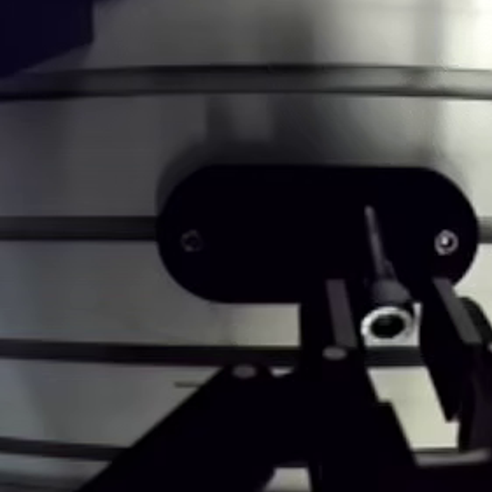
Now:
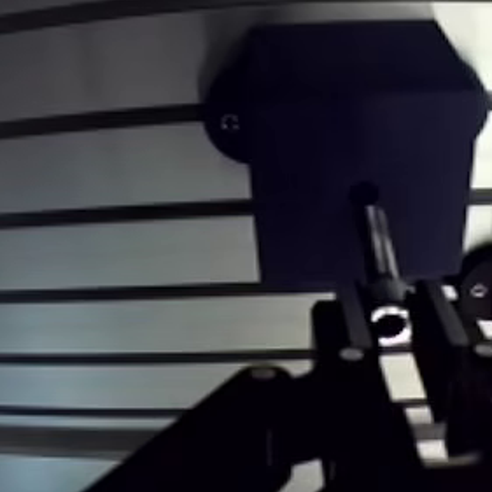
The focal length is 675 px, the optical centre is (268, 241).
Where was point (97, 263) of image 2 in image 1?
out of view
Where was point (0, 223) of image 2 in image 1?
out of view
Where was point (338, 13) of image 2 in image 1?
out of view
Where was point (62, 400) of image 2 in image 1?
out of view
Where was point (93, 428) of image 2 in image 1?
out of view
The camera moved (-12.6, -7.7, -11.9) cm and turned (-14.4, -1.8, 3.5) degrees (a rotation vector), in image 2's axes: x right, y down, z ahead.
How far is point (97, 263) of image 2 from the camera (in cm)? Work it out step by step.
In image 1: out of view, so can't triangulate
Depth ~ 33.2 cm
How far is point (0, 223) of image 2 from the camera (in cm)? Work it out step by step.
In image 1: out of view, so can't triangulate
Depth ~ 32.2 cm
